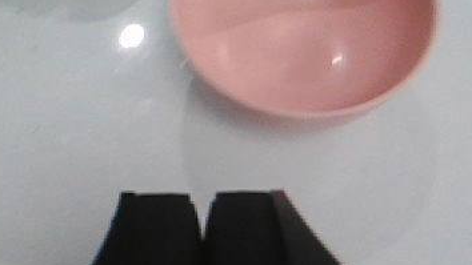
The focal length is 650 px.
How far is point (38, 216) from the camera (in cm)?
33.0
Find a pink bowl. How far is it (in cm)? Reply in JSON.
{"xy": [306, 9], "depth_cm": 36.9}
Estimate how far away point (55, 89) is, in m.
0.368
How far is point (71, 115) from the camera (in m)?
0.359
